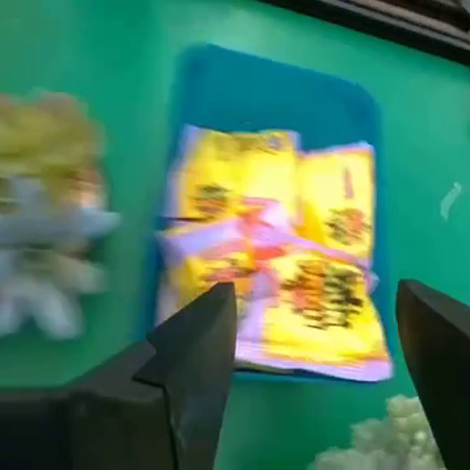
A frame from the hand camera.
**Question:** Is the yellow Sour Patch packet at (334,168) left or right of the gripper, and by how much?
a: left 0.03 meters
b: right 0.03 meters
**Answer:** b: right 0.03 meters

